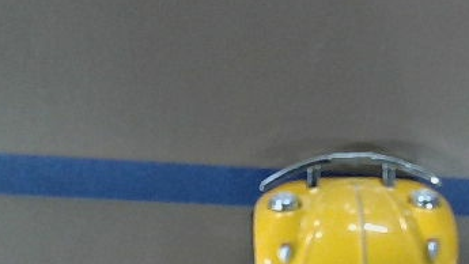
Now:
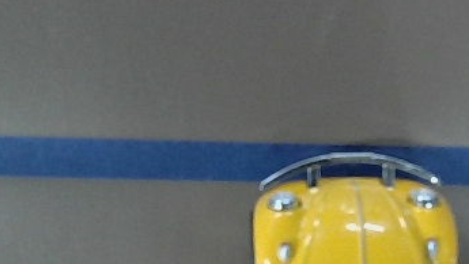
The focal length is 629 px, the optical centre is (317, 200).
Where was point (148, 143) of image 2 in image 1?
[133, 164]
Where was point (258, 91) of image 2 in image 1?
[246, 116]
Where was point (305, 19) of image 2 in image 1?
[295, 46]
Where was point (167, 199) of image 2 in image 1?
[151, 220]
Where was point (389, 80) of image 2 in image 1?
[376, 109]
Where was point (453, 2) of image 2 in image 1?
[442, 34]
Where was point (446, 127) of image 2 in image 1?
[431, 157]
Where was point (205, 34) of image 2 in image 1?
[195, 57]
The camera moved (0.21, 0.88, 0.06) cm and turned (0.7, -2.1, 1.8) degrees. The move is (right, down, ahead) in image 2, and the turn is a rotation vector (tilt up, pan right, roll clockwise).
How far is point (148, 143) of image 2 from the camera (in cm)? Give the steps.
In image 1: (133, 164)
Lens distortion: small
With the camera's turn undone = (133, 164) rotated by (-0.7, 2.1, -1.8) degrees = (157, 177)
Parallax in y = 177 - 143 = 34 px
Pixels from centre = 177 - 200 = -23 px
Depth = (focal length * move down - pixels from centre * move ahead) / parallax = (629 * 0.88 - (-23) * 0.06) / 34 = (553.52 - (-1.38)) / 34 = 554.9 / 34 = 16.3 cm
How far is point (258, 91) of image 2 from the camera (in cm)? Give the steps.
In image 1: (246, 116)
Lens distortion: small
With the camera's turn undone = (246, 116) rotated by (-0.7, 2.1, -1.8) degrees = (267, 126)
Parallax in y = 126 - 91 = 35 px
Pixels from centre = 126 - 200 = -74 px
Depth = (focal length * move down - pixels from centre * move ahead) / parallax = (629 * 0.88 - (-74) * 0.06) / 35 = (553.52 - (-4.44)) / 35 = 557.96 / 35 = 15.9 cm
